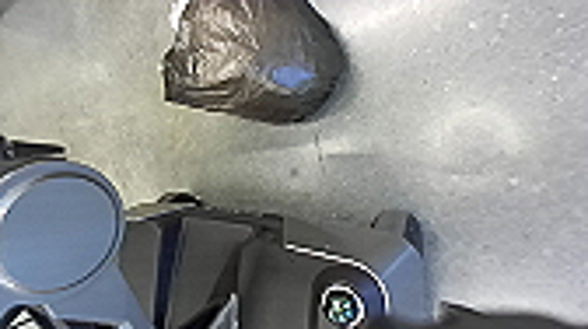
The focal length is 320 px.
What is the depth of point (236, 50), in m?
0.559
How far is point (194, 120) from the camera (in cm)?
90.5
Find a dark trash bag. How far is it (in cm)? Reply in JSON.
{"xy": [253, 61], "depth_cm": 55.9}
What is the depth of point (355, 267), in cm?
39.8
